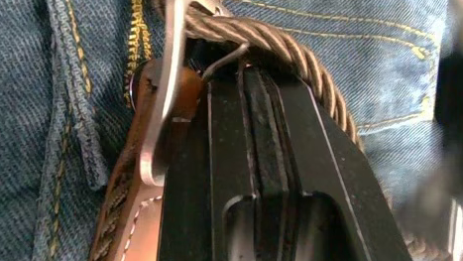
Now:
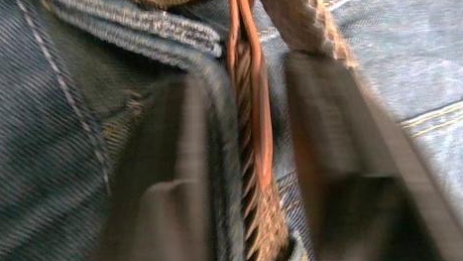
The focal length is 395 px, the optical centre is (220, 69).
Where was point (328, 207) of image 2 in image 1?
on the gripper
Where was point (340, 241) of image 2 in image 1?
on the gripper
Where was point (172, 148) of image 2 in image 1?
on the gripper
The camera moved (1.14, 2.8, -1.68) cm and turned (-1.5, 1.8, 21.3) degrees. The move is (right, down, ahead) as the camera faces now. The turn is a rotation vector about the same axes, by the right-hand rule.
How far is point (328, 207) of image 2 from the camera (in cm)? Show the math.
Same point in image 1: it moves with the camera, so can't triangulate
Estimated depth ≈ 6.2 cm
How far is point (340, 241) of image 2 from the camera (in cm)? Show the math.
Same point in image 1: it moves with the camera, so can't triangulate
Estimated depth ≈ 6.4 cm
